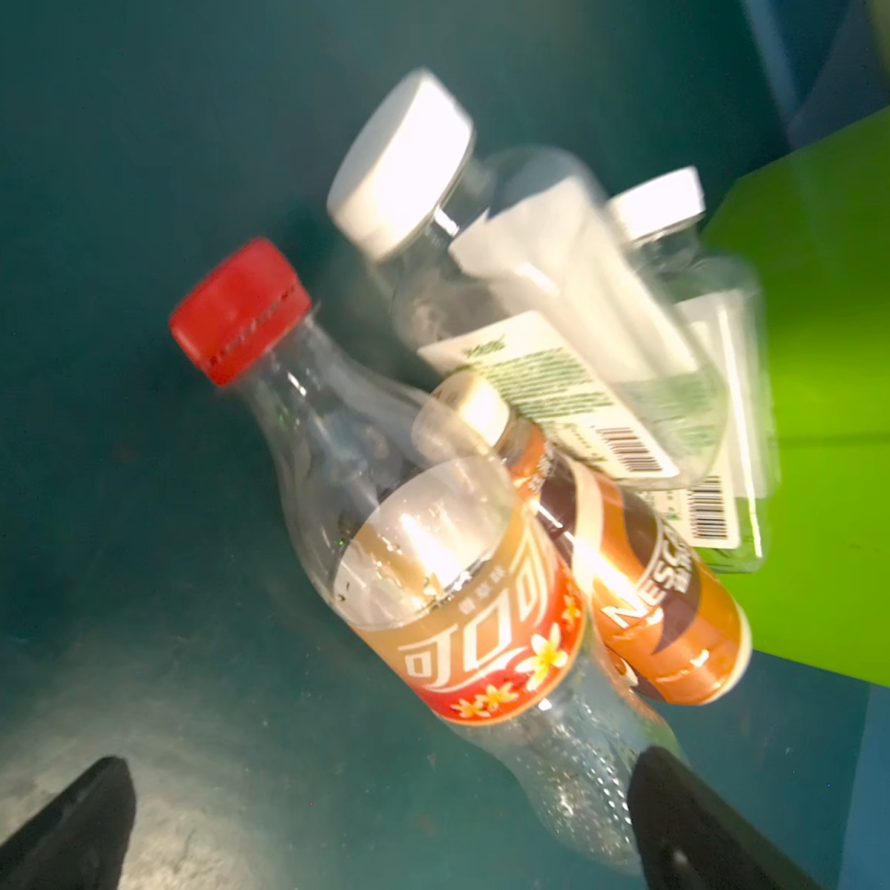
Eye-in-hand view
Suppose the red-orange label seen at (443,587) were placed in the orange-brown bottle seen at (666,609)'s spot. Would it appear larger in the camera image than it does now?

no

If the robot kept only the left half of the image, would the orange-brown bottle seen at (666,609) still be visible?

no

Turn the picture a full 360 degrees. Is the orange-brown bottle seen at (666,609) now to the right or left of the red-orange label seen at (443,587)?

right

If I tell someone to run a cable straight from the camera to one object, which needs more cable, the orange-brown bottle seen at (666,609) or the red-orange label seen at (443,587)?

the orange-brown bottle

